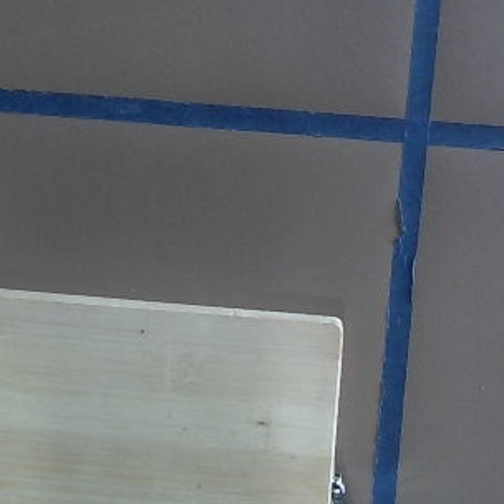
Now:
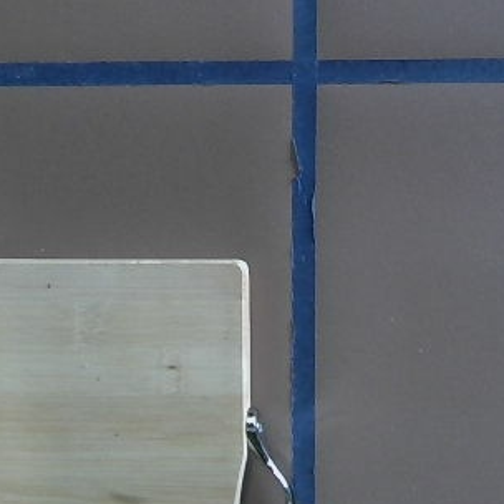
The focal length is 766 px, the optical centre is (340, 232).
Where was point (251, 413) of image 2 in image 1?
[337, 474]
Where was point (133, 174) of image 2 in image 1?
[232, 221]
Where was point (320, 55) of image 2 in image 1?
[434, 116]
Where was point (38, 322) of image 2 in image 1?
[128, 367]
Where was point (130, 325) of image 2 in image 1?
[221, 377]
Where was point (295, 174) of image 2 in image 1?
[398, 235]
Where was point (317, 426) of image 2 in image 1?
[399, 490]
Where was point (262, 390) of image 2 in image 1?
[346, 449]
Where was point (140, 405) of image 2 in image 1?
[225, 458]
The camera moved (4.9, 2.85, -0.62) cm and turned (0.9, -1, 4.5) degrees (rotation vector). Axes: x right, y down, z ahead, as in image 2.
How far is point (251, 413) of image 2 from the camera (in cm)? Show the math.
In image 1: (337, 474)
Lens distortion: small
Without the rotation = (337, 474) rotated by (-0.9, 1, -4.5) degrees = (370, 486)
Parallax in x = 370 - 251 = 119 px
Pixels from centre = 370 - 340 = 30 px
Depth = (focal length · move right - pixels from centre · move ahead) / parallax = (766 · 4.9 - 30 · (-0.62)) / 119 = (3753.4 - (-18.6)) / 119 = 3772 / 119 = 31.7 cm
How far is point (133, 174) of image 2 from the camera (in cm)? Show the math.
In image 1: (232, 221)
Lens distortion: small
Without the rotation = (232, 221) rotated by (-0.9, 1, -4.5) degrees = (246, 241)
Parallax in x = 246 - 133 = 113 px
Pixels from centre = 246 - 340 = -94 px
Depth = (focal length · move right - pixels from centre · move ahead) / parallax = (766 · 4.9 - (-94) · (-0.62)) / 113 = (3753.4 - 58.28) / 113 = 3695.12 / 113 = 32.7 cm
